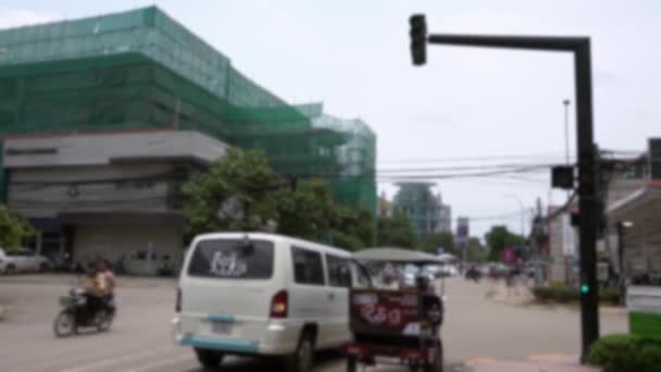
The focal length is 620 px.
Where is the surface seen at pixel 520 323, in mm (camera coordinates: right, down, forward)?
(6134, 4447, 20016)

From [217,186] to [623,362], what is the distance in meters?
29.2

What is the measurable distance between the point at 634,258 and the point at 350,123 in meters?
34.5

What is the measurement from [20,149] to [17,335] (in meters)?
36.2

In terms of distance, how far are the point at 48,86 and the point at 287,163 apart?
67.8 ft

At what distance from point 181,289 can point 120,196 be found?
1430 inches

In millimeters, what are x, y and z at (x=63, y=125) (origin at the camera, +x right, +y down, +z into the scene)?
(-21193, -4791, 49156)

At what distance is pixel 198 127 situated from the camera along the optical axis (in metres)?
51.7

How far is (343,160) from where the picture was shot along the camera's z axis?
211 feet

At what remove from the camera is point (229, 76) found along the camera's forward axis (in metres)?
60.0

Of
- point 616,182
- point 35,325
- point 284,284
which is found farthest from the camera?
point 616,182

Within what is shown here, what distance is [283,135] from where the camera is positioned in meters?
55.8

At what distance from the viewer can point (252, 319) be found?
28.3ft

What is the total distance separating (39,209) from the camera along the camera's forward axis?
45469mm

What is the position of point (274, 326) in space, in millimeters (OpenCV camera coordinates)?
(-776, 1951, 8578)

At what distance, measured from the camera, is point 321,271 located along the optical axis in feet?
33.7

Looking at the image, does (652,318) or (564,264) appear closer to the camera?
(652,318)

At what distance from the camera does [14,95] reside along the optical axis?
51719 mm

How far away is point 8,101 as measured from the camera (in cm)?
5197

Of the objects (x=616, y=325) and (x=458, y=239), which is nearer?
(x=616, y=325)

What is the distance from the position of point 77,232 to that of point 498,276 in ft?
145

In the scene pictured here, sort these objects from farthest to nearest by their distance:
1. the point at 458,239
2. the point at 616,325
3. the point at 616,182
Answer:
the point at 458,239 > the point at 616,182 > the point at 616,325

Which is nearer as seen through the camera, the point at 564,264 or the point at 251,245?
the point at 251,245
